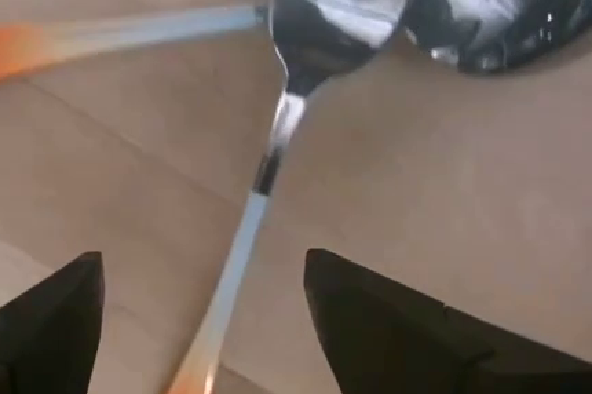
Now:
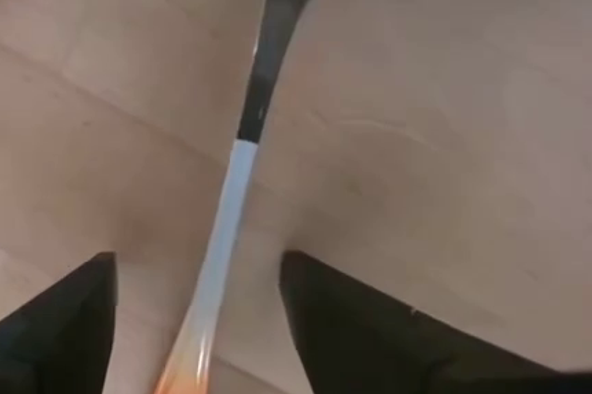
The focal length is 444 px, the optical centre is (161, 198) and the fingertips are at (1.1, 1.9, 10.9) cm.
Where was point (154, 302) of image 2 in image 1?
[172, 316]
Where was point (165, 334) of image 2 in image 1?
[179, 343]
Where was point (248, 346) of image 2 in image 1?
[248, 354]
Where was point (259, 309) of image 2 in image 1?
[260, 324]
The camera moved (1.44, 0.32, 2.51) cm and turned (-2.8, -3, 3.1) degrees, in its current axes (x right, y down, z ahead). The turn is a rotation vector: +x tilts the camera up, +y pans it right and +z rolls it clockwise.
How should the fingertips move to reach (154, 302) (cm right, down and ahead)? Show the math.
Match in image 1: (172, 316)
Lens distortion: small
Corrected for the turn = (172, 316) rotated by (2.8, 3, -3.1) degrees = (201, 292)
Shift in x = 201 − 154 = 47 px
Pixels from centre = 201 − 161 = 40 px
Depth = (focal length × move right − pixels from centre × move ahead) / shift = (444 × 1.44 − 40 × 2.51) / 47 = (639.36 − 100.4) / 47 = 538.96 / 47 = 11.5 cm
Right of the camera = (x − centre x) × depth / focal length = (154 − 161) × 11.5 / 444 = -0.2 cm
Down from the camera = (y − centre y) × depth / focal length = (302 − 198) × 11.5 / 444 = 2.7 cm
From the fingertips = (right, down, depth) − fingertips = (-0.2, 2.7, 11.5) − (1.1, 1.9, 10.9) = (-1.3, 0.8, 0.6) cm
Between the fingers? maybe
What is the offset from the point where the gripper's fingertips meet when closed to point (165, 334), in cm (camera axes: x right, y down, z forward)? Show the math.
Match in image 1: (179, 343)
Lens distortion: small
Corrected for the turn = (179, 343) rotated by (2.8, 3, -3.1) degrees = (209, 318)
Shift in x = 209 − 165 = 44 px
Pixels from centre = 209 − 161 = 48 px
Depth = (focal length × move right − pixels from centre × move ahead) / shift = (444 × 1.44 − 48 × 2.51) / 44 = (639.36 − 120.48) / 44 = 518.88 / 44 = 11.8 cm
Right of the camera = (x − centre x) × depth / focal length = (165 − 161) × 11.8 / 444 = 0.1 cm
Down from the camera = (y − centre y) × depth / focal length = (334 − 198) × 11.8 / 444 = 3.6 cm
From the fingertips = (right, down, depth) − fingertips = (0.1, 3.6, 11.8) − (1.1, 1.9, 10.9) = (-1.0, 1.7, 0.9) cm
Between the fingers? no
